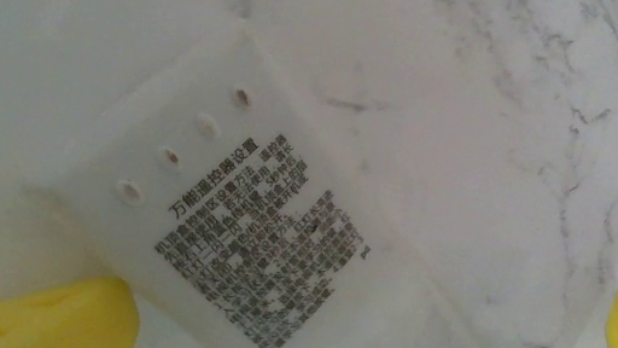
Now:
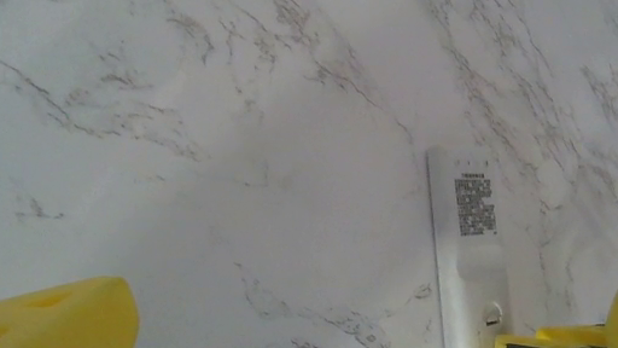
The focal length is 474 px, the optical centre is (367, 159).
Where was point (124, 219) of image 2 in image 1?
out of view
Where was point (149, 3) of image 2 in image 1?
out of view
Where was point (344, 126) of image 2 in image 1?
out of view
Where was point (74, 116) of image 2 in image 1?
out of view
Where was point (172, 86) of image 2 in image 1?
out of view
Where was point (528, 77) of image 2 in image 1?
out of view
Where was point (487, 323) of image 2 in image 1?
out of view
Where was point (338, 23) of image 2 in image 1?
out of view
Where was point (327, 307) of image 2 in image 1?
out of view
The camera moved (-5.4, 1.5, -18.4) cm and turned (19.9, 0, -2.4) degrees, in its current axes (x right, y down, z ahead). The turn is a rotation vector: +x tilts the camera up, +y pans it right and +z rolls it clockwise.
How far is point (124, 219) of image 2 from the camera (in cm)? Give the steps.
Same point in image 1: out of view, so can't triangulate
Estimated depth ~ 19.6 cm
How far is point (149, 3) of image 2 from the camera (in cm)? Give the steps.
Same point in image 1: out of view, so can't triangulate
Estimated depth ~ 21.6 cm
